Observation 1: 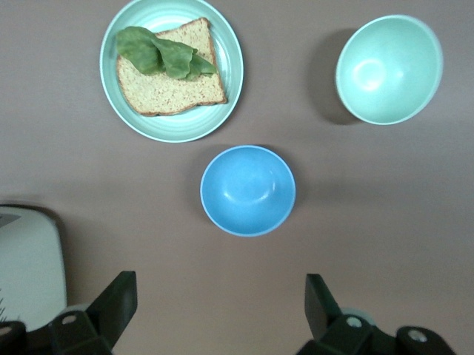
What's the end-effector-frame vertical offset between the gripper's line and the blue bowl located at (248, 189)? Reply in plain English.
Target offset 2.2 cm up.
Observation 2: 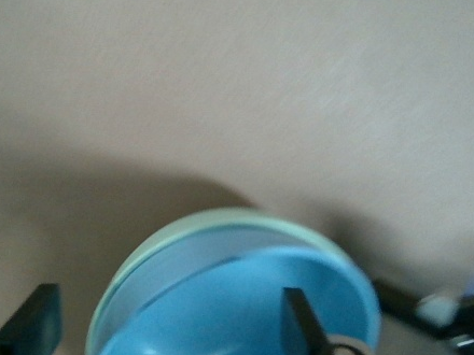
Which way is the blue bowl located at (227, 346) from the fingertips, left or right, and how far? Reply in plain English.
My estimate is 2.7 cm to the right.
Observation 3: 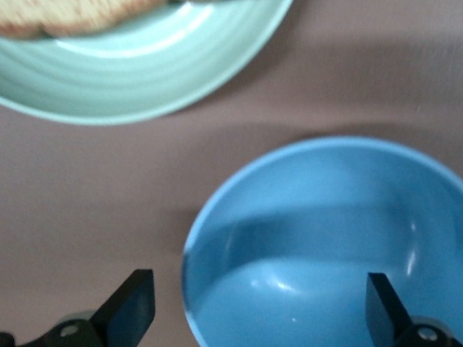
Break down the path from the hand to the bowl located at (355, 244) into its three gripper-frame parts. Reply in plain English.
5.0 cm to the right, 1.0 cm up and 3.5 cm forward to reach the bowl located at (355, 244).
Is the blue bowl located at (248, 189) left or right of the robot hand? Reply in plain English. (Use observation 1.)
Right, no doubt.
